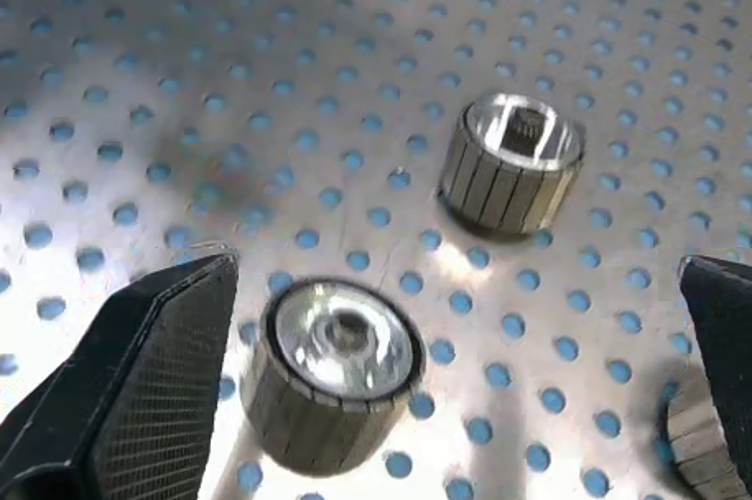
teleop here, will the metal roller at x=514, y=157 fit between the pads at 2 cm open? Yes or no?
no
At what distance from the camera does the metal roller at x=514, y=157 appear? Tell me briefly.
In this image, the depth of the metal roller at x=514, y=157 is roughly 0.166 m.
